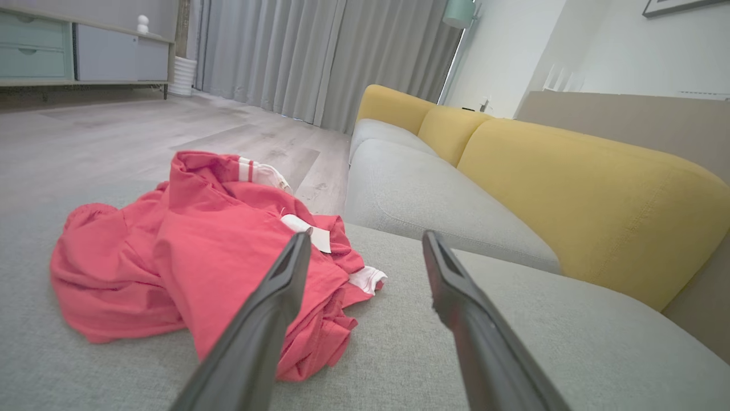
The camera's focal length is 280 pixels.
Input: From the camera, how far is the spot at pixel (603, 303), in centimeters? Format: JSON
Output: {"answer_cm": 46.5}
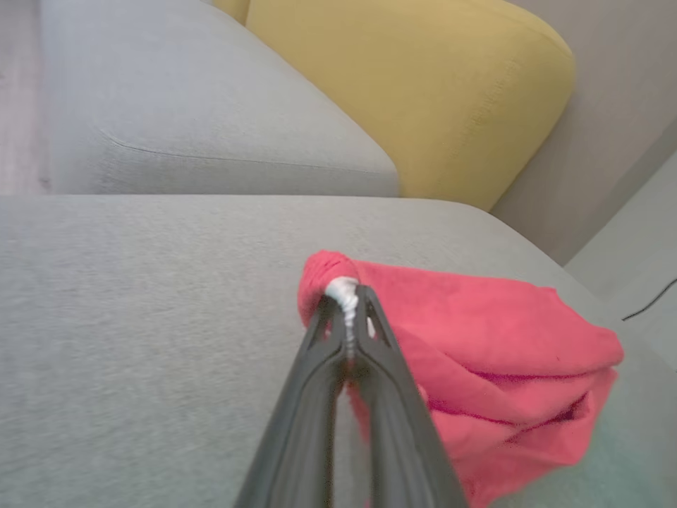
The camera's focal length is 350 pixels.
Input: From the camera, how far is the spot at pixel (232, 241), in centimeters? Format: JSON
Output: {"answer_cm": 27.6}
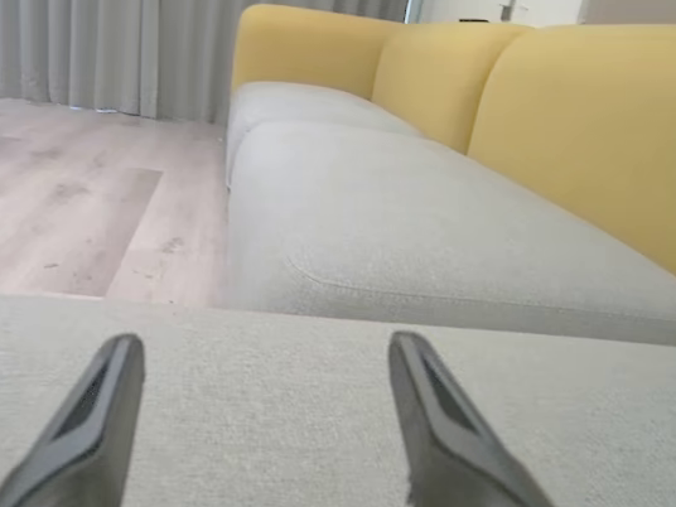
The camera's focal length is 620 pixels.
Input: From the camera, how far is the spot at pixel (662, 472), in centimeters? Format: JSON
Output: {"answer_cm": 32.4}
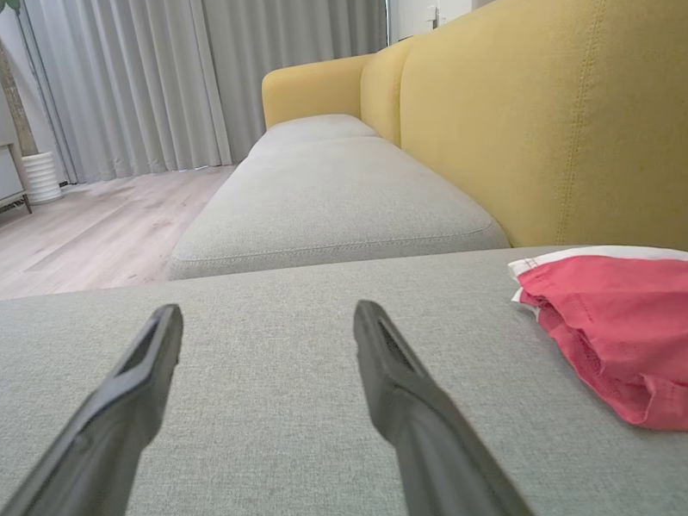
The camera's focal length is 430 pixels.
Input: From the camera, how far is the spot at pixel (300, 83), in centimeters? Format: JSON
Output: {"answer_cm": 272.0}
